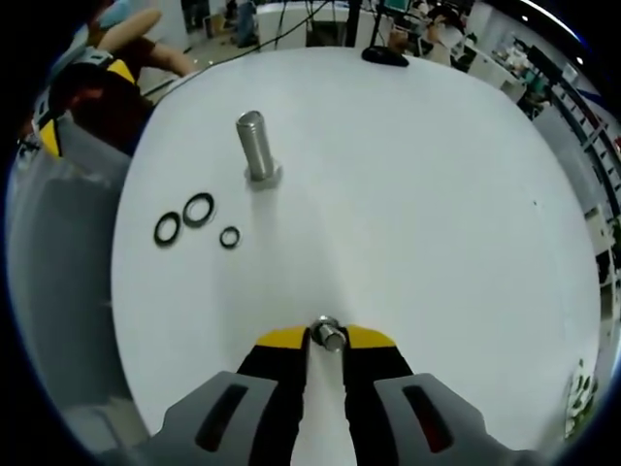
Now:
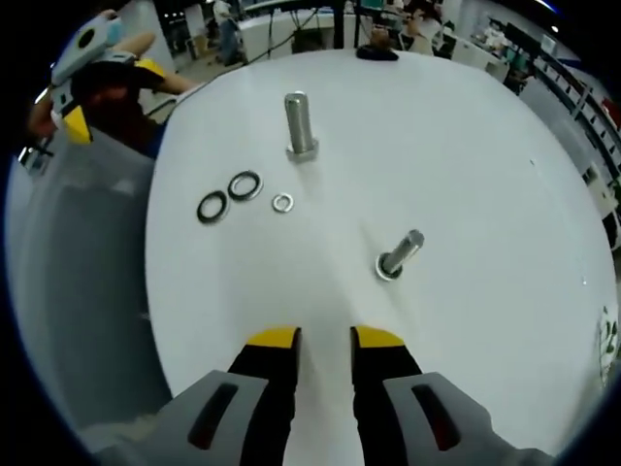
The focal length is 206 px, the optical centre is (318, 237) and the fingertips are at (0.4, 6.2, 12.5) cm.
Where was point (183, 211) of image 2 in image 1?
[144, 227]
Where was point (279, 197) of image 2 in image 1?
[229, 231]
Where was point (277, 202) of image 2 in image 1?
[226, 236]
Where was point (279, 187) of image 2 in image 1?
[231, 218]
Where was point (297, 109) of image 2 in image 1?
[252, 134]
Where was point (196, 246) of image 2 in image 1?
[152, 268]
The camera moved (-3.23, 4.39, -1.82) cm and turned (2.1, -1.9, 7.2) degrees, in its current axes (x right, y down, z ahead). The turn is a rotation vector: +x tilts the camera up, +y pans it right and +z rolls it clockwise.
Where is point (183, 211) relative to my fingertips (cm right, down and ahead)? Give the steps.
Same point in image 1: (144, 227)
Lens distortion: too large to triangulate
Depth by eye ≈ 17.8 cm
Right of the camera ≈ -13.8 cm
Down from the camera ≈ -2.7 cm
Offset = (right, down, depth) − fingertips = (-13.8, -2.7, 17.8) − (0.4, 6.2, 12.5) = (-14.2, -8.9, 5.3) cm
Between the fingers? no
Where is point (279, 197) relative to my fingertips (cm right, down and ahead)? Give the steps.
Same point in image 1: (229, 231)
Lens distortion: small
With the camera's turn undone = (229, 231) rotated by (-2.1, 1.9, -7.2) degrees = (237, 249)
Disparity in y = 249 − 197 = 52 px
Pixels from centre = 249 − 237 = 12 px
Depth = (focal length × move down − pixels from centre × move ahead) / disparity = (206 × 4.39 − 12 × (-1.82)) / 52 = (904.34 − (-21.84)) / 52 = 926.18 / 52 = 17.8 cm
Right of the camera = (x − centre x) × depth / focal length = (279 − 318) × 17.8 / 206 = -3.4 cm
Down from the camera = (y − centre y) × depth / focal length = (197 − 237) × 17.8 / 206 = -3.5 cm
Offset = (right, down, depth) − fingertips = (-3.4, -3.5, 17.8) − (0.4, 6.2, 12.5) = (-3.8, -9.7, 5.3) cm
Between the fingers? no
